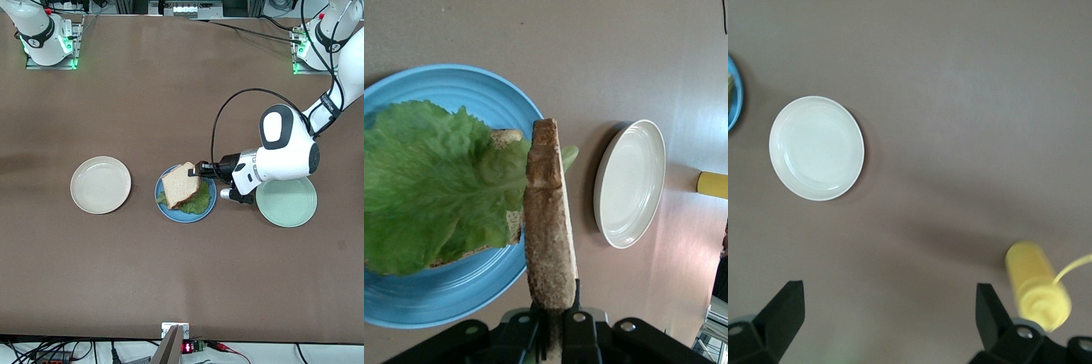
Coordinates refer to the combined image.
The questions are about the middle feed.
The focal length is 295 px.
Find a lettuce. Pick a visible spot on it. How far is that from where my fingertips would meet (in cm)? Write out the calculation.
Where the fingertips would meet: pixel (559, 296), depth ~ 16.4 cm
Lettuce: pixel (432, 183), depth ~ 20.3 cm
Ahead = object depth - fingertip depth = 20.3 - 16.4 = 3.9 cm
Right of the fingertips ~ -9.0 cm
Down from the fingertips ~ -6.4 cm
Total distance = sqrt(ahead**2 + right**2 + down**2) = sqrt(3.9**2 + (-9.0)**2 + (-6.4)**2) = 11.7 cm
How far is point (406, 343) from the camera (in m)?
0.240
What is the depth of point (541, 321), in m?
0.124
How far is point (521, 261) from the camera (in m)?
0.296
